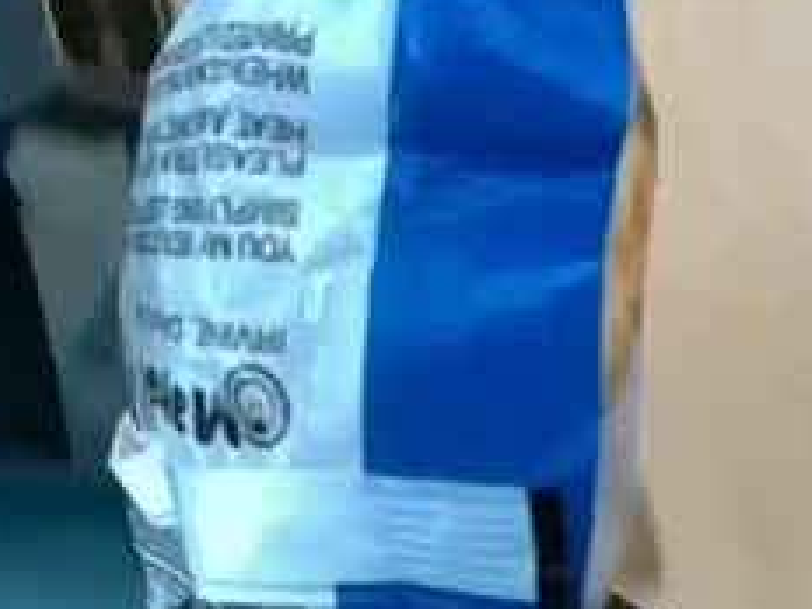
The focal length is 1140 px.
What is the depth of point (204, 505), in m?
0.075
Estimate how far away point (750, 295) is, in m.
0.244
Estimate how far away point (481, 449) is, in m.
0.069
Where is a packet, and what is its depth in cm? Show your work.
Position in the image: (390, 194)
Edges: (129, 402), (633, 422)
Apparent size = √((633 − 129)² + (422 − 402)²) = 504 px
Real size ≈ 3.3 cm
Depth = focal length × real size ÷ apparent size = 1140 × 3.3 ÷ 504 = 7.5 cm
